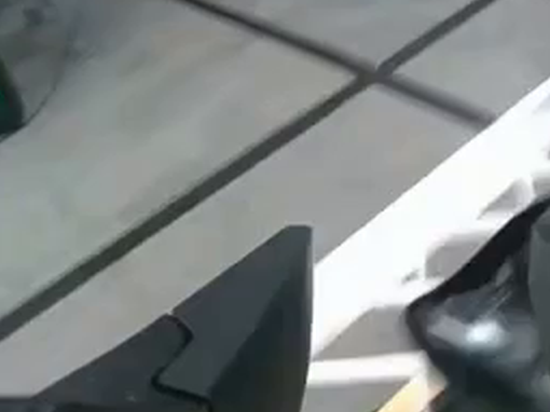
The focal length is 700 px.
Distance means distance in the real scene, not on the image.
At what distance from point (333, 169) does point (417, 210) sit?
5.291 ft

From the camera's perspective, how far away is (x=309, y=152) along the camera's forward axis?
191.6 cm

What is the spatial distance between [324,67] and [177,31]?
0.77 metres

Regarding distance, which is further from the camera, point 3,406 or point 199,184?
point 199,184

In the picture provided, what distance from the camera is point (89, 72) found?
268.9 cm

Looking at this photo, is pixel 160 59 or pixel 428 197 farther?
pixel 160 59

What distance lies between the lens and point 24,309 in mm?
1805

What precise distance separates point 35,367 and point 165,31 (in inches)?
60.37

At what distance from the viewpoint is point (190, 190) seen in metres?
1.95

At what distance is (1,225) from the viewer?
2104mm

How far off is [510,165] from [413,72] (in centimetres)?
190.9

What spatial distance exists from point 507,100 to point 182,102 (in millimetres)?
1056

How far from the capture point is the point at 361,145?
6.137 ft

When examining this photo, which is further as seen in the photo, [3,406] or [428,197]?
[428,197]

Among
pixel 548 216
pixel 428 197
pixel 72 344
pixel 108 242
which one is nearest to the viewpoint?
pixel 548 216

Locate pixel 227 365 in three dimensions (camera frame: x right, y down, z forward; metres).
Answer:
(-0.004, 0.014, 0.066)

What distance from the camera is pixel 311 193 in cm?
178.8

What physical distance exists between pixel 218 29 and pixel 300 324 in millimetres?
2662

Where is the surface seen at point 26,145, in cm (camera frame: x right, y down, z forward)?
(-80.6, -20.6, 241.0)

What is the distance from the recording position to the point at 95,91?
2550mm

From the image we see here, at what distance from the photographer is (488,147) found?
9.11 inches

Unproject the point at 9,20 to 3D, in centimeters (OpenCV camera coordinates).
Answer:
(-116.1, -82.8, 318.8)

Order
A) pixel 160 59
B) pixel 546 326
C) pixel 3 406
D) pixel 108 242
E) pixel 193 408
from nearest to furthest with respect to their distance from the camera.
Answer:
1. pixel 3 406
2. pixel 193 408
3. pixel 546 326
4. pixel 108 242
5. pixel 160 59
